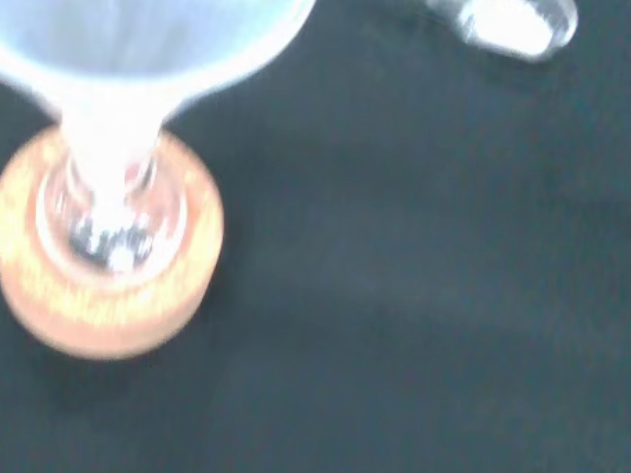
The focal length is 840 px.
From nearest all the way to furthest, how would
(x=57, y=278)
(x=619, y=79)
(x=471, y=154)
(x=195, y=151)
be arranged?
(x=57, y=278)
(x=195, y=151)
(x=471, y=154)
(x=619, y=79)

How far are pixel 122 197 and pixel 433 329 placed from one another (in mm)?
143

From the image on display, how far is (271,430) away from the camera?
1.002 ft

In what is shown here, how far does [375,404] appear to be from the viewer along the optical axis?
32.1 cm

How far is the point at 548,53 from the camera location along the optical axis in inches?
16.33

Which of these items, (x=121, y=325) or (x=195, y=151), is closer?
(x=121, y=325)

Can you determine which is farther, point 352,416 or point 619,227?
point 619,227

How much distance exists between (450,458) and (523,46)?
0.661 feet

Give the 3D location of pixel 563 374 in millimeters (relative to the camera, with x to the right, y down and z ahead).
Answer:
(100, 56, 348)

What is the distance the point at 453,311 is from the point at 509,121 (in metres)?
0.102

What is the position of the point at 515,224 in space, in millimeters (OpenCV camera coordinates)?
(86, -5, 372)

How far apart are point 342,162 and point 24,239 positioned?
0.459ft

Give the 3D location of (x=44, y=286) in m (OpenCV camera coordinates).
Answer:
(-0.089, 0.017, 0.275)

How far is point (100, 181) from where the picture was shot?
0.823 feet

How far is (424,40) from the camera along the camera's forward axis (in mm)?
399

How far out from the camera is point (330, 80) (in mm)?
376

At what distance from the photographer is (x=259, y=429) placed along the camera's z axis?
0.304 metres

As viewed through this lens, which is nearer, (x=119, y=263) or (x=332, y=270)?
(x=119, y=263)

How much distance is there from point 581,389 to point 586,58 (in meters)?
0.168

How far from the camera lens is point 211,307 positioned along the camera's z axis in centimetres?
31.8

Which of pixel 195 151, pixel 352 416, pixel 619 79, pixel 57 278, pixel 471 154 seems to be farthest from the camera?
pixel 619 79

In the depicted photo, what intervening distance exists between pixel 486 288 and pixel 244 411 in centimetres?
11.7

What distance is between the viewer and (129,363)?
30.1 cm
